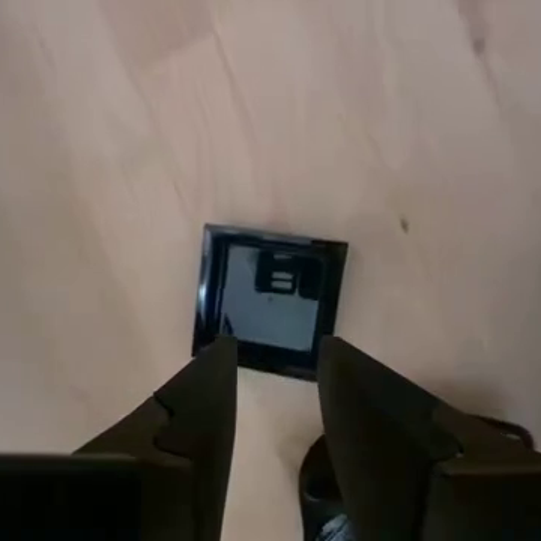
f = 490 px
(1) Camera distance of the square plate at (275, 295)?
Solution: Approximately 0.22 metres
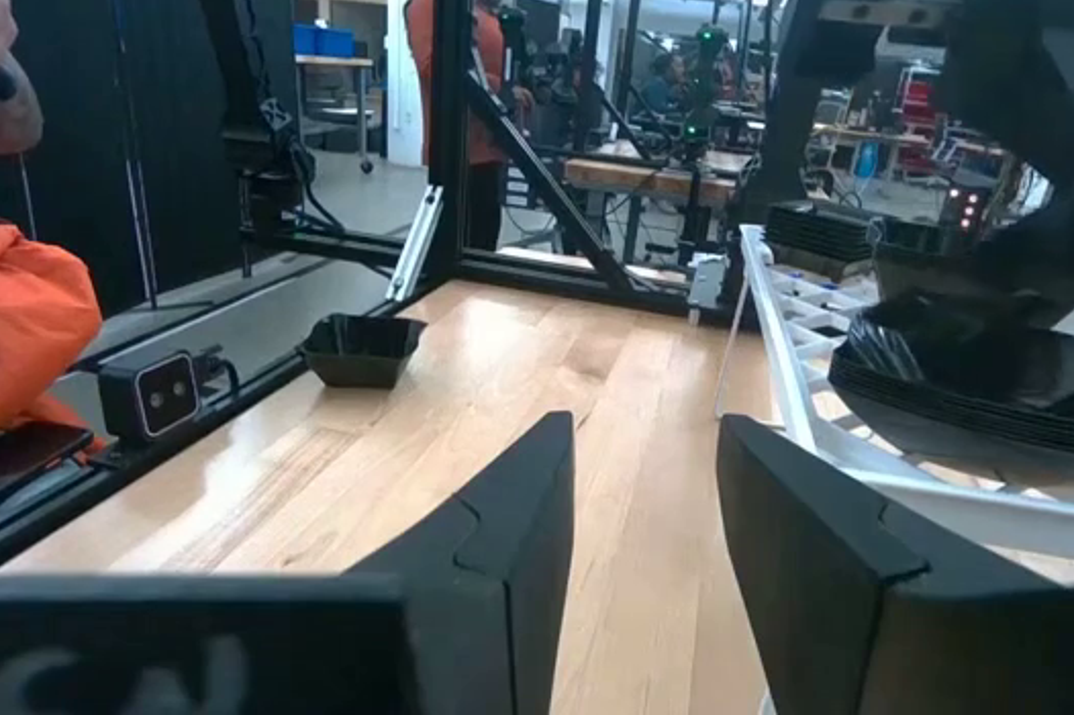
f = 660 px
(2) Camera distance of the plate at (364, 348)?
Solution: Approximately 0.55 metres
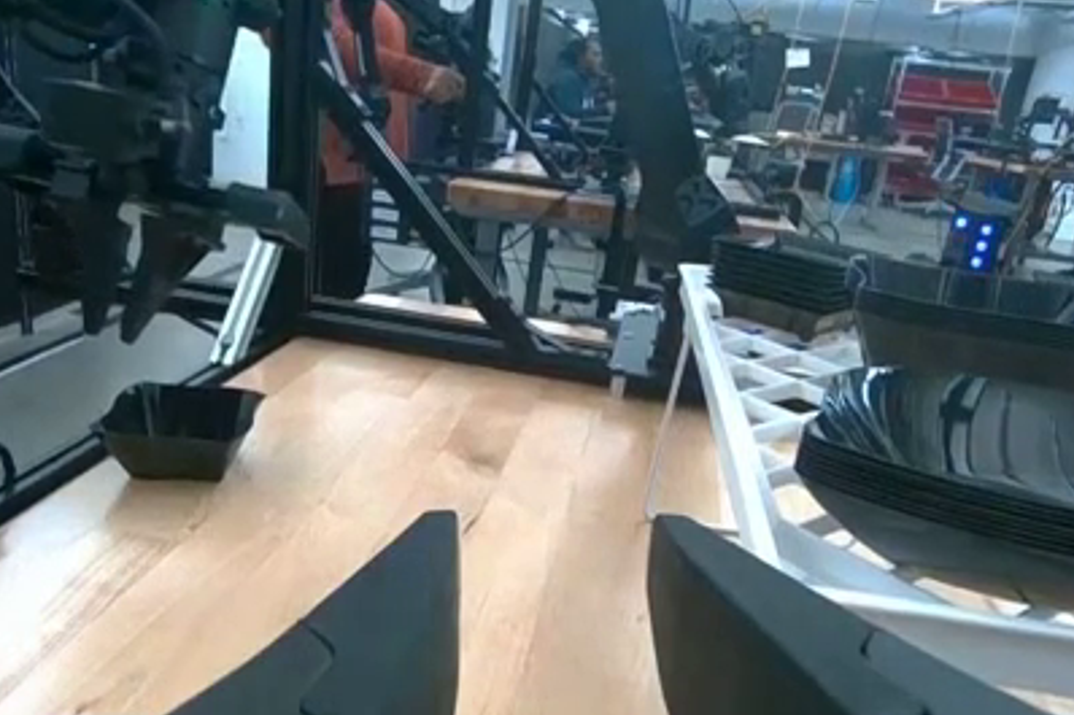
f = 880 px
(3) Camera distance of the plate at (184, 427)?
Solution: Approximately 0.55 metres
